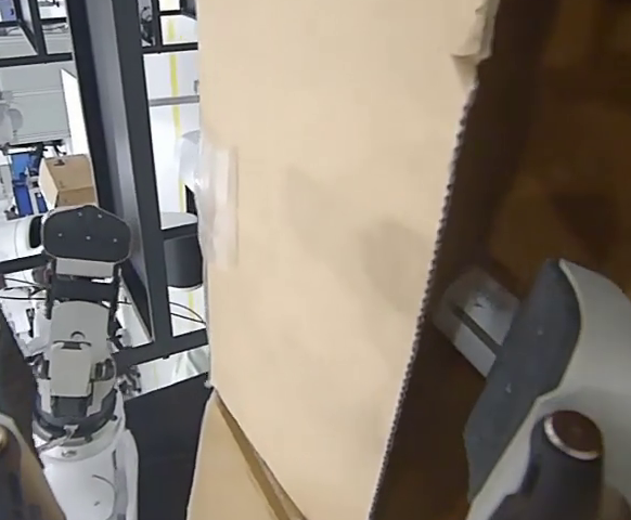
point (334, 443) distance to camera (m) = 0.17
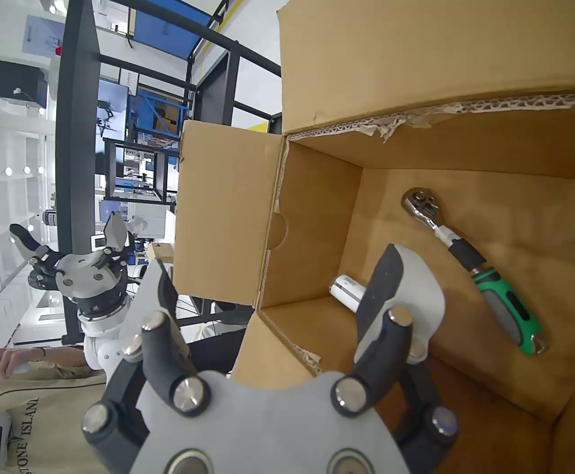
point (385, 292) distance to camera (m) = 0.08
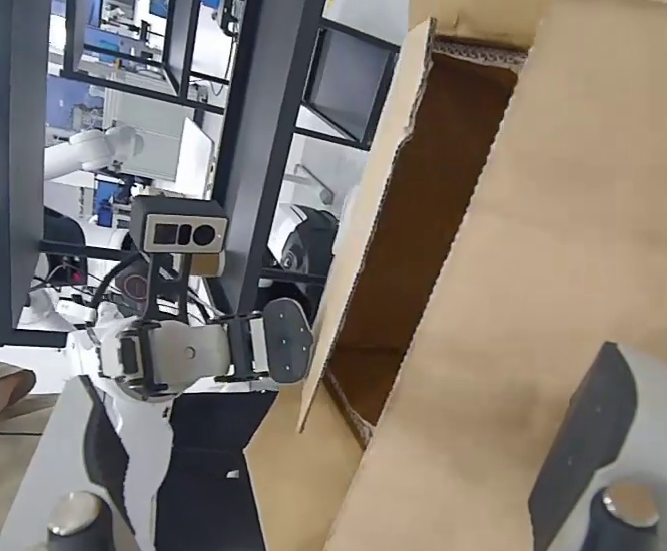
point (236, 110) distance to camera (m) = 0.92
